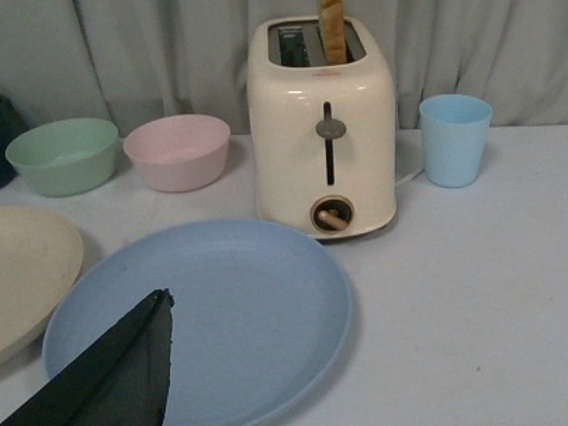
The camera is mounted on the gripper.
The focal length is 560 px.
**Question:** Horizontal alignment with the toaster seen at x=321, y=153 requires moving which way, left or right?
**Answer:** left

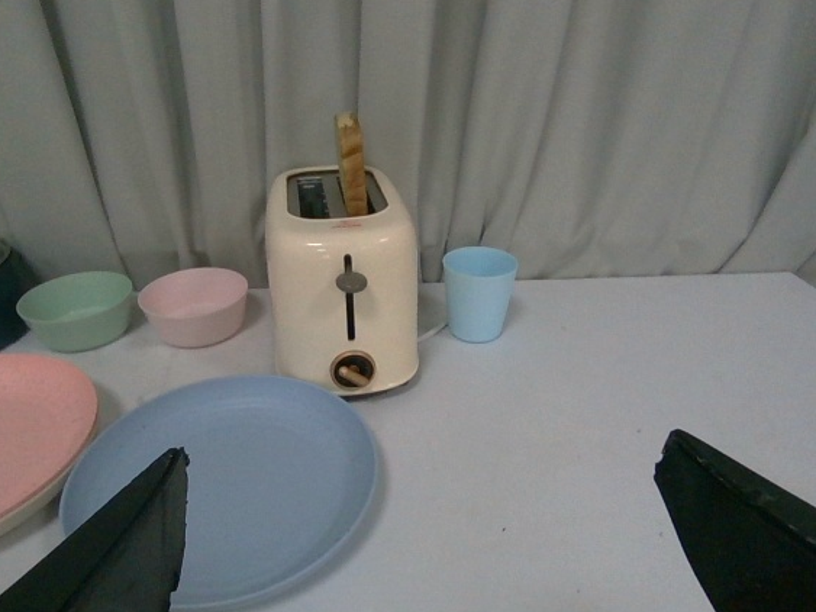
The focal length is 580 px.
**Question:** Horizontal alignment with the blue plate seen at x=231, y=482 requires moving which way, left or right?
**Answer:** left

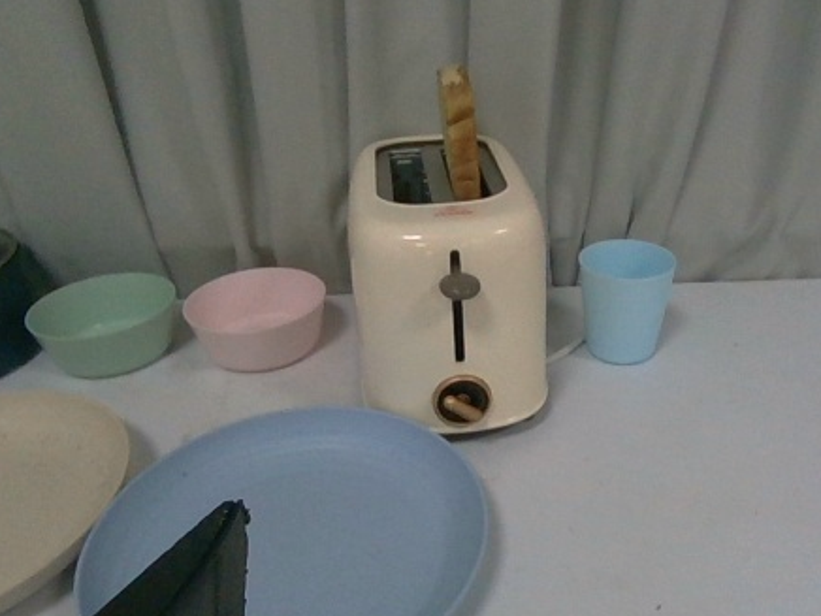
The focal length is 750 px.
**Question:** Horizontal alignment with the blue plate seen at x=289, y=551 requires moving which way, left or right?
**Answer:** left

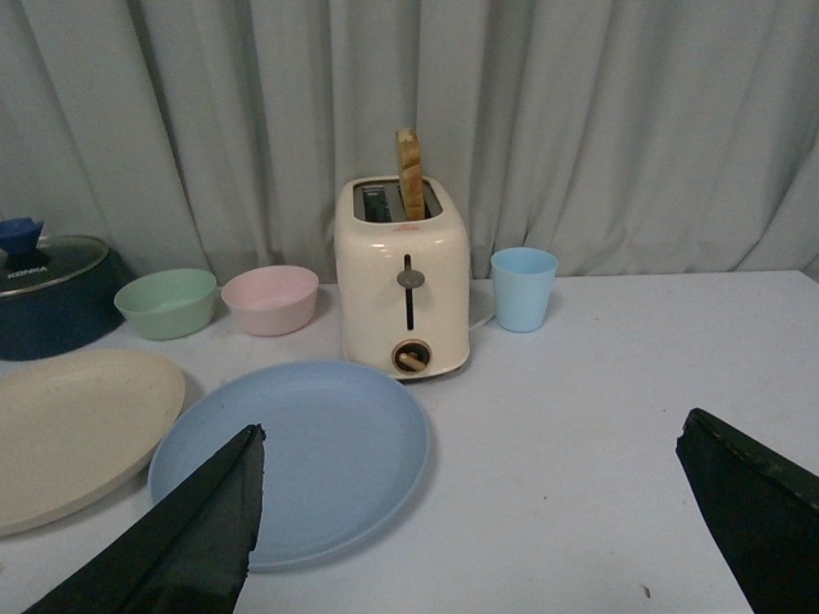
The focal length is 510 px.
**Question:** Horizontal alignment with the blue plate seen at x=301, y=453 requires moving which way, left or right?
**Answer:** left

